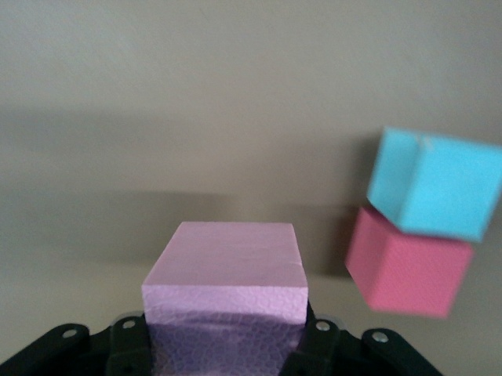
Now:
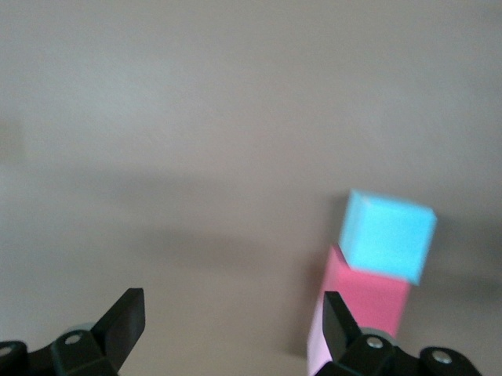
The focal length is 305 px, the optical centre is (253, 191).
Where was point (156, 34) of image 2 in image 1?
out of view
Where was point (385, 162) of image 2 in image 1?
[428, 90]
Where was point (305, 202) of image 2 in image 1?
[325, 148]
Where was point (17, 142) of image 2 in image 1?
out of view
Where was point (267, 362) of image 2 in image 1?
hidden
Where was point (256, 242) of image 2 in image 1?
[263, 204]
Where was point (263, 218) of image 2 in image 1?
[271, 172]
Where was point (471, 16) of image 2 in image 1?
out of view
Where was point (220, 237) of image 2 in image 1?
[215, 202]
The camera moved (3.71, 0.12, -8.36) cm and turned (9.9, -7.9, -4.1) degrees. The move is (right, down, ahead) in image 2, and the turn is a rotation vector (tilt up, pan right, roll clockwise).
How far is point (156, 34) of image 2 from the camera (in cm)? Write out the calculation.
In image 1: out of view, so can't triangulate
Depth ≈ 32.3 cm
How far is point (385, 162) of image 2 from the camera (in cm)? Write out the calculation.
In image 1: (428, 90)
Lens distortion: small
Without the rotation = (428, 90) rotated by (-9.9, 7.9, 4.1) degrees = (486, 154)
Shift in x = 486 - 385 = 101 px
Pixels from centre = 486 - 253 = 233 px
Depth = (focal length × move right - pixels from centre × move ahead) / shift = (305 × 3.71 - 233 × (-8.36)) / 101 = (1131.55 - (-1947.88)) / 101 = 3079.43 / 101 = 30.5 cm
